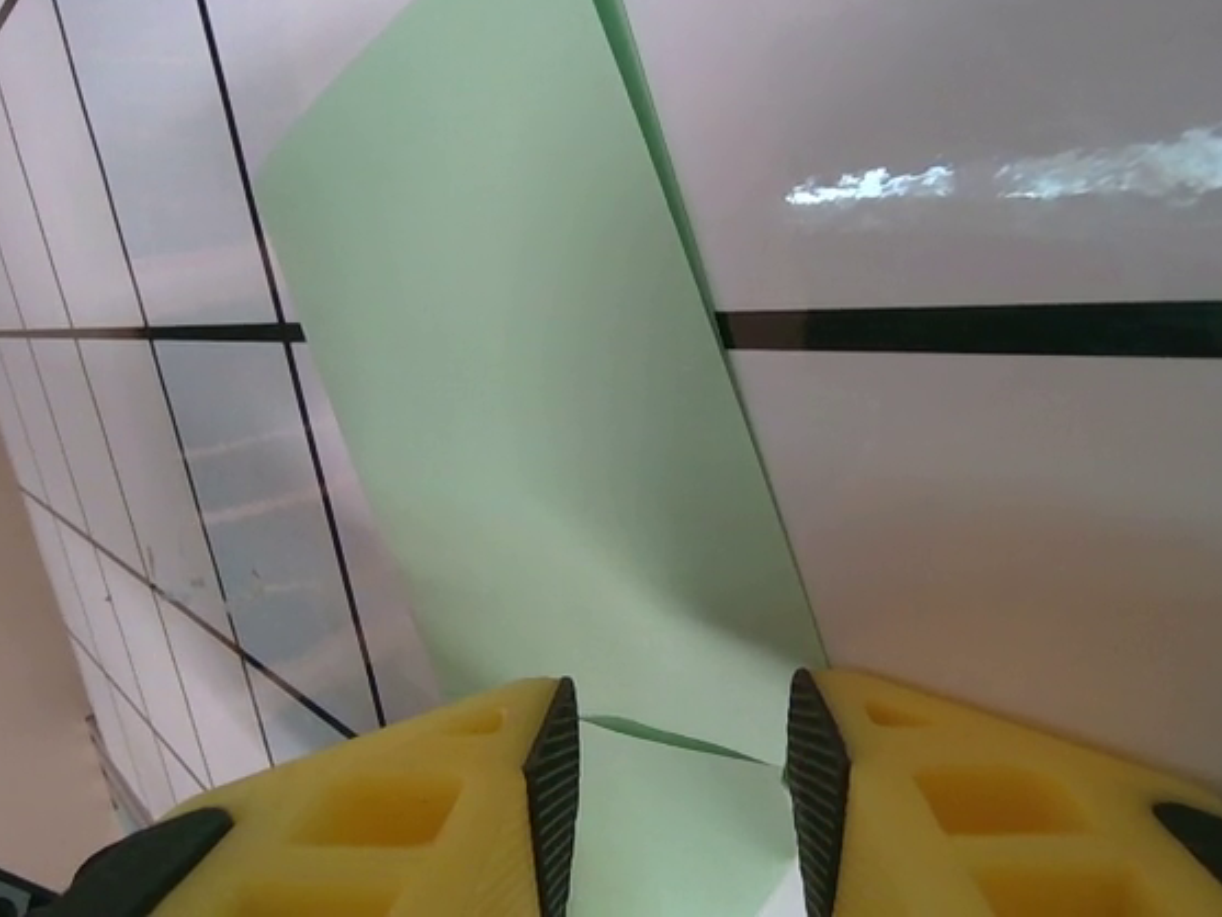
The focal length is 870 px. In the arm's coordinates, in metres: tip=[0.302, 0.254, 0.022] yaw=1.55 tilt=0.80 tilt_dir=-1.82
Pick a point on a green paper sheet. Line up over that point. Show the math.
Green paper sheet: pixel (470, 220)
Spot straight below the gripper: (752, 675)
Offset right in the image: about -0.047 m
Offset up in the image: about 0.049 m
Image right, in the arm's axes = (cos(yaw), sin(yaw)) = (cos(1.55), sin(1.55)) = (0.021, 1.000)
Image up, in the arm's axes = (-sin(yaw), cos(yaw)) = (-1.000, 0.021)
Move = offset right * image right + offset up * image up = -0.047 * (0.021, 1.000) + 0.049 * (-1.000, 0.021) = (-0.050, -0.046) m
Target = tip + move = (0.302, 0.254) + (-0.050, -0.046) = (0.252, 0.208) m
Distance to move = sqrt((-0.050)^2 + (-0.046)^2) = 0.068 m
Lined up before moving (within 0.02 m)? 0.068 >= 0.02, so no
